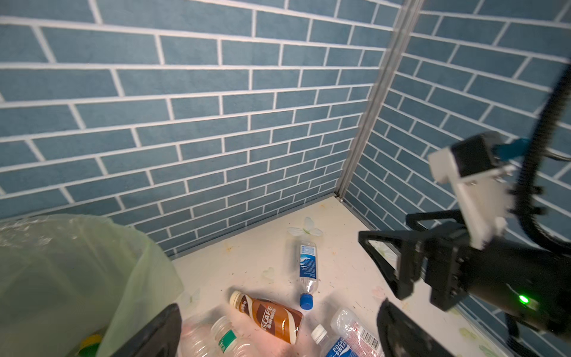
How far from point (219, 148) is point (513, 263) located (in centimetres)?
45.2

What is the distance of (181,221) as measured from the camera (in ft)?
1.674

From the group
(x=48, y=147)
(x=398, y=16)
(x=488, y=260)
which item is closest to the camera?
(x=488, y=260)

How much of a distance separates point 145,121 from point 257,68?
222mm

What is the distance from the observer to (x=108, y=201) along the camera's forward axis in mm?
385

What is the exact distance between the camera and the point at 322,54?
449mm

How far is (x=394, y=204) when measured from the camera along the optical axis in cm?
67.7

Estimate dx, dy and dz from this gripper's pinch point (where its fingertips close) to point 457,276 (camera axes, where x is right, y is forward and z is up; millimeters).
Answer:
(158, 80, -15)

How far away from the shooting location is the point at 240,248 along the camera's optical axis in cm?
58.4

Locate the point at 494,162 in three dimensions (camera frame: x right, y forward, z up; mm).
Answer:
(173, 160, 25)

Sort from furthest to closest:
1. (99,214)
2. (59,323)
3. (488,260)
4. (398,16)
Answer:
(398,16), (99,214), (59,323), (488,260)

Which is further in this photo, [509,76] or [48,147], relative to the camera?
[509,76]

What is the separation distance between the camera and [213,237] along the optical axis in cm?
61.2

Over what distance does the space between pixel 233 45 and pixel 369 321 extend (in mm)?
625

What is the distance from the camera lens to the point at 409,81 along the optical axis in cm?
54.5

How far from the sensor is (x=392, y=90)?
587mm

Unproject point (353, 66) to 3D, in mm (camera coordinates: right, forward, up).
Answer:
(197, 518, 311)

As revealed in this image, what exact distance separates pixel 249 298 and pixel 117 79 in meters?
0.446

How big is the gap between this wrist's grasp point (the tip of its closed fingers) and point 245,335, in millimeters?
420

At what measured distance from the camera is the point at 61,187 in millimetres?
332

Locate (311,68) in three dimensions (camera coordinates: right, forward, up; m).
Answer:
(0.077, 0.454, 0.268)

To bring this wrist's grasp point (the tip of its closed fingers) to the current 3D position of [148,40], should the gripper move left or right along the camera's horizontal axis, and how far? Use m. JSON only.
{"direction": "left", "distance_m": 0.184}

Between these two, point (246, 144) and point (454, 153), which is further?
point (246, 144)

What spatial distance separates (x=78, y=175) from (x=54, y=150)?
0.047 m

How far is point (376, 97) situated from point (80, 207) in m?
0.769

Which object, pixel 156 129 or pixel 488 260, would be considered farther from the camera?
pixel 156 129

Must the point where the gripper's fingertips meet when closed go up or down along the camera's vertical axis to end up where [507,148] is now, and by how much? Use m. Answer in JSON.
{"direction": "up", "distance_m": 0.085}
